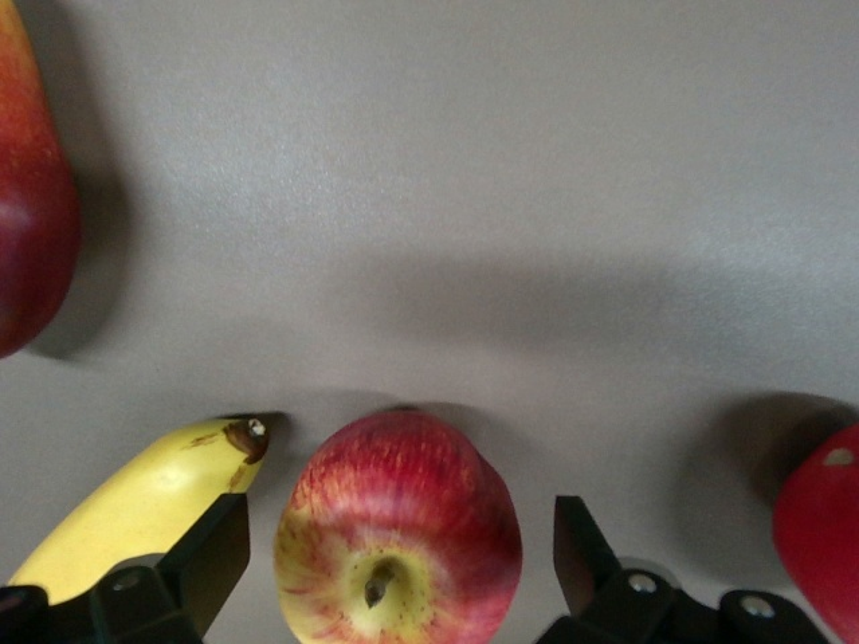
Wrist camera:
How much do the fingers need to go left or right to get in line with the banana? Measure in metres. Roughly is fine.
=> left 0.08
